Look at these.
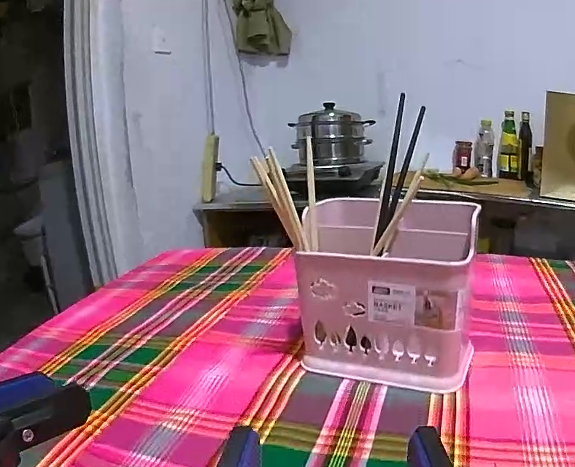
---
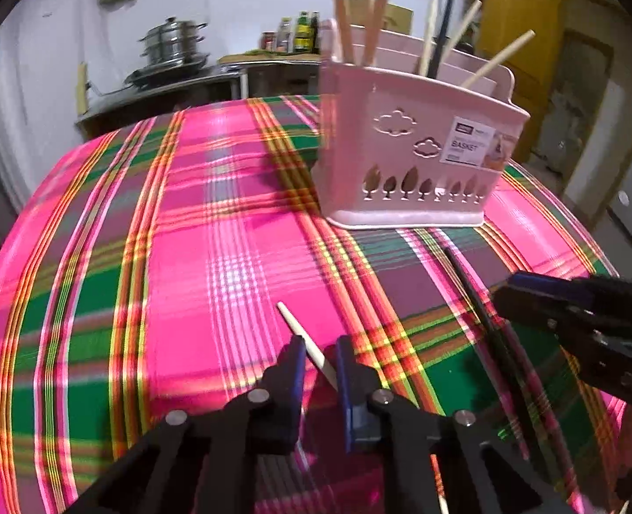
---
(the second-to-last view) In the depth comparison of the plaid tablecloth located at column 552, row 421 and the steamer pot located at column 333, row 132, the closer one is the plaid tablecloth.
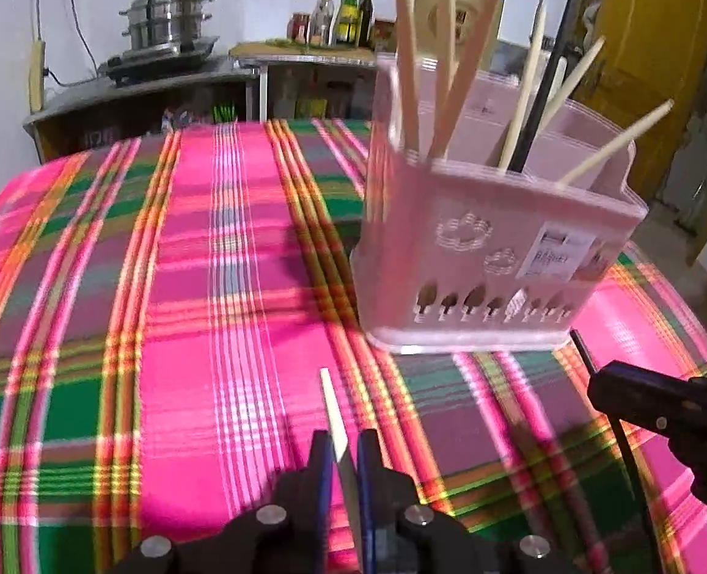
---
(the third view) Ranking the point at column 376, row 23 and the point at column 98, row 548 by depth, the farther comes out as the point at column 376, row 23.
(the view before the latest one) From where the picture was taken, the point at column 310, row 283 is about 0.15 m away.
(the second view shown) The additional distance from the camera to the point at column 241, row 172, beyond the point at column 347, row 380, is 0.14 m.
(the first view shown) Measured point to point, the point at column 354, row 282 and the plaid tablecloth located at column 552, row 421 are 0.19 m apart.
